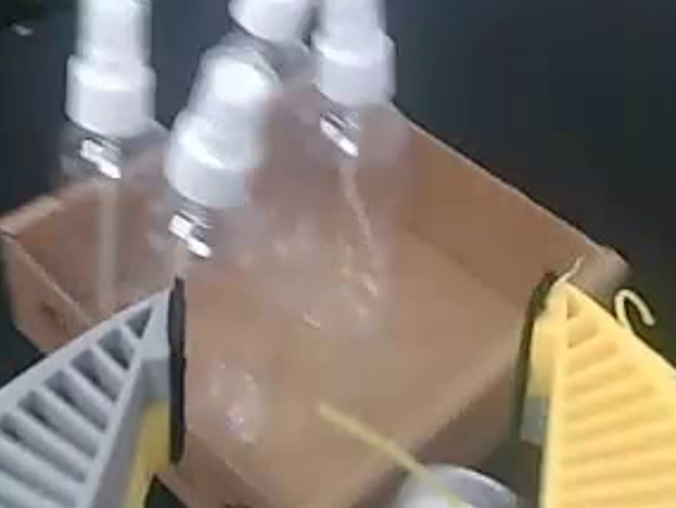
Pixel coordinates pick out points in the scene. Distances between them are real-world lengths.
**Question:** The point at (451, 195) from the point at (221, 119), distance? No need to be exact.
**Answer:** 5 inches.

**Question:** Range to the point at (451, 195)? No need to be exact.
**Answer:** 18 inches.

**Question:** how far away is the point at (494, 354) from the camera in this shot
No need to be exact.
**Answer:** 17 inches.

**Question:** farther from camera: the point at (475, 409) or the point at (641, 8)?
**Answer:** The point at (641, 8).

